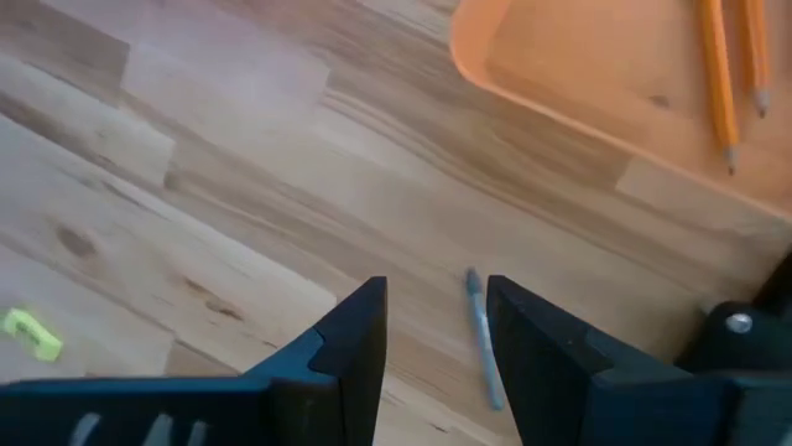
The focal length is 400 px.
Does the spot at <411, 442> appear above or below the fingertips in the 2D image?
Below.
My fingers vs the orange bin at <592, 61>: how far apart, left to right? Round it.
Right 3 inches.
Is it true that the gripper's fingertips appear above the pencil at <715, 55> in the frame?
No.
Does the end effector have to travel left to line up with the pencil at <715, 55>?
No.
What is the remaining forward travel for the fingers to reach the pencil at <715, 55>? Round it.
4 inches.
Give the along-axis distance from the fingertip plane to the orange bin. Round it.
5 inches.
